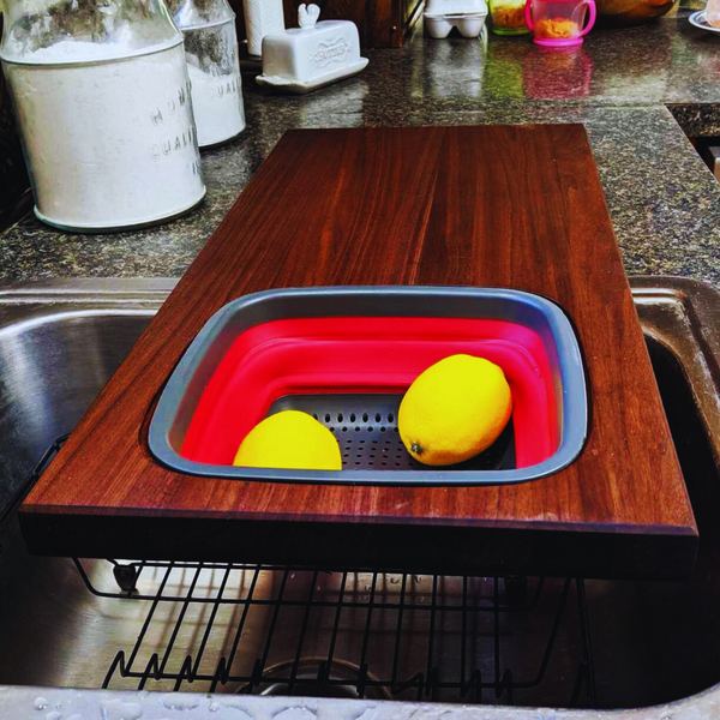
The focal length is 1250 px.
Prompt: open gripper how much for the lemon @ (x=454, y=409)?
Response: 0.2 ft.

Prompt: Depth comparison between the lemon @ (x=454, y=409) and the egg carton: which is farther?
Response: The egg carton.

